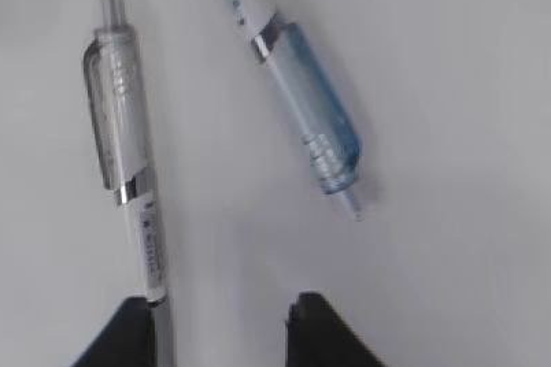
Question: What lateral offset do the fingertips have to make up to be aligned with the pen at x=294, y=70 (cm)?
Answer: right: 2.3 cm

Question: Looking down the gripper's axis, how far ahead of the tips is the pen at x=294, y=70 (cm)?
Answer: 8.6 cm

